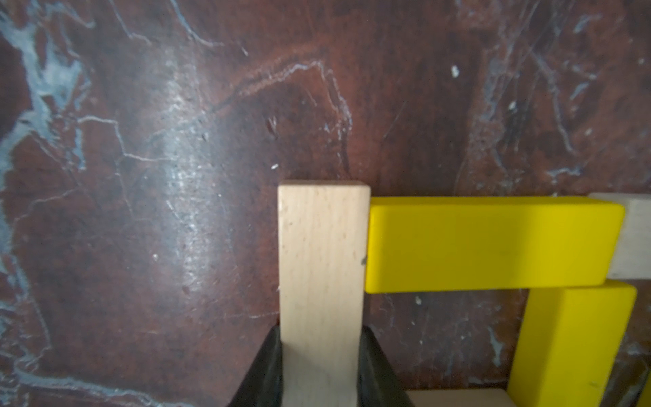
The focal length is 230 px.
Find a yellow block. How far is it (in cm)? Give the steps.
Pixel: (441, 243)
Edge pixels: (494, 197), (494, 288)
Size in the image = 288 − 197 = 91 px
Real size ≈ 3.1 cm
Distance from the camera = focal length × real size ÷ size in the image = 230 × 3.1 ÷ 91 = 7.8 cm
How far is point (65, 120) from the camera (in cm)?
7.5
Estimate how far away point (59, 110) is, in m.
0.07
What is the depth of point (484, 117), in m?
0.08
